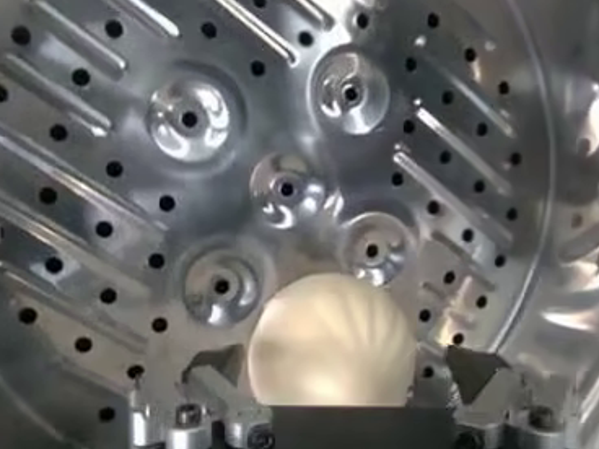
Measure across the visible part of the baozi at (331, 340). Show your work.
Real span ≈ 7.4 cm
Edge pixels: (251, 340), (412, 340)
Apparent span = 412 − 251 = 161 px
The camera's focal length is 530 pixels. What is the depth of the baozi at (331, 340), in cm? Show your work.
Distance = focal length × real span ÷ apparent span = 530 × 7.4 ÷ 161 = 24.4 cm
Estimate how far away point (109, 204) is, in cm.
21.7
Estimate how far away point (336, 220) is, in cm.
24.6
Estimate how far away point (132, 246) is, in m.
0.222
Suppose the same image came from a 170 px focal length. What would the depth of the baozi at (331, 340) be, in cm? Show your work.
Distance = focal length × real span ÷ apparent span = 170 × 7.4 ÷ 161 = 7.8 cm
